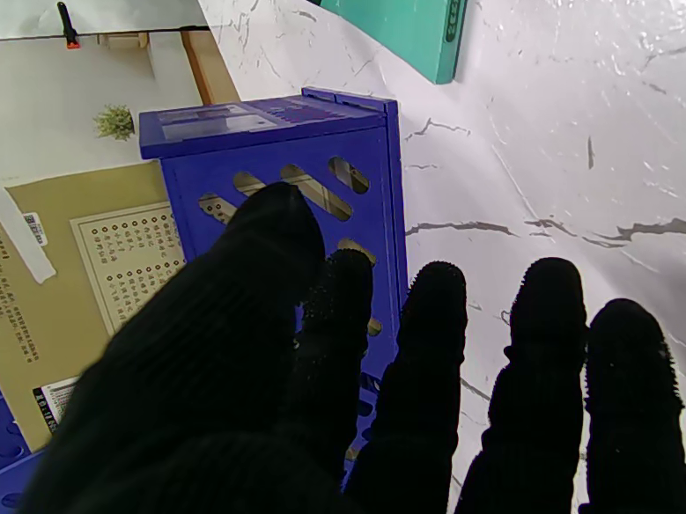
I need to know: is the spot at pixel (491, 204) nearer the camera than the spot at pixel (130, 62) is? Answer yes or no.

Yes

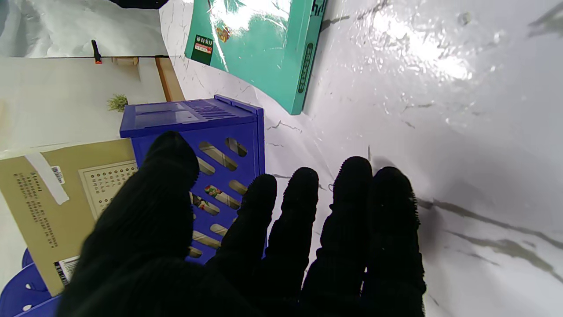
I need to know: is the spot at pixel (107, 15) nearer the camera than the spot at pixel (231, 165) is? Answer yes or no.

No

